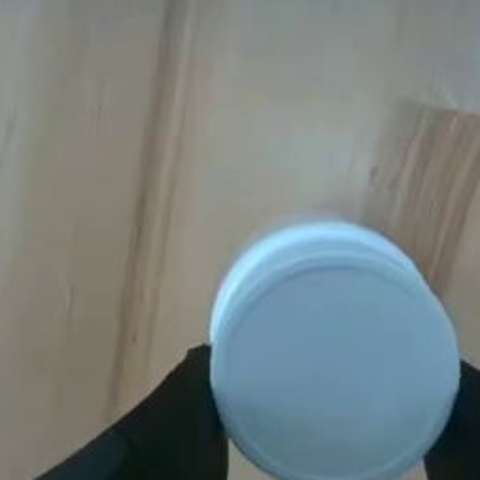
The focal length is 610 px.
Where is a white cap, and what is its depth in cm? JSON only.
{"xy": [335, 356], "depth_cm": 8.5}
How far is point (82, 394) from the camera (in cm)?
17.4
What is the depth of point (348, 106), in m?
0.17
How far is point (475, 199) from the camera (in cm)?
17.7
